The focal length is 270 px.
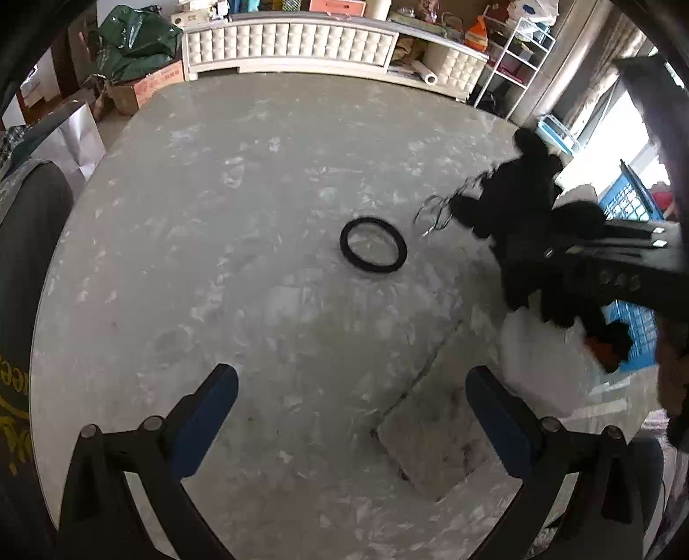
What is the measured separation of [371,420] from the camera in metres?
0.139

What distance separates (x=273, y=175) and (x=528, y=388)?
270 mm

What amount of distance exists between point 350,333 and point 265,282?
0.062 metres

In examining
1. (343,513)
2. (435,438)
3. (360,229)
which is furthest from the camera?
(360,229)

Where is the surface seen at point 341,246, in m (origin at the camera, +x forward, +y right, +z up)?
(0.186, -0.002, 0.023)

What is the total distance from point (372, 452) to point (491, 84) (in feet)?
7.402

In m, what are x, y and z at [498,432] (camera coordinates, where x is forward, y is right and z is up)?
(0.070, 0.053, -0.052)

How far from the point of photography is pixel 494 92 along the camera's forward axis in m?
1.401

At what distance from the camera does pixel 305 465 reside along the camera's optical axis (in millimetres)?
121

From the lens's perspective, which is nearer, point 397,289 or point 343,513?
point 343,513

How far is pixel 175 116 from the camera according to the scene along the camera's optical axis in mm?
235

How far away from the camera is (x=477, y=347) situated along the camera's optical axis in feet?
0.561

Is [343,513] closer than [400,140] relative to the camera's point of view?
Yes

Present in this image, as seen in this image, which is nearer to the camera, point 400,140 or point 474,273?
point 474,273

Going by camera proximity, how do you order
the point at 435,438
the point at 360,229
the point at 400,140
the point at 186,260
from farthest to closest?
1. the point at 400,140
2. the point at 360,229
3. the point at 186,260
4. the point at 435,438

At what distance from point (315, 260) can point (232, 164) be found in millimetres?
123

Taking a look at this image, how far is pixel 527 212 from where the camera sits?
0.543ft

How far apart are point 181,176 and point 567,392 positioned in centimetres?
39.5

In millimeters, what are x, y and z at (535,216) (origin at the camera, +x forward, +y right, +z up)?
(162, 143, 49)

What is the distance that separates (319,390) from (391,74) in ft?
5.576

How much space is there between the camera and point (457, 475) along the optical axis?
0.127 metres

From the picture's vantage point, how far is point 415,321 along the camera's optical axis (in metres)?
0.172

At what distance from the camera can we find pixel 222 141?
0.725ft
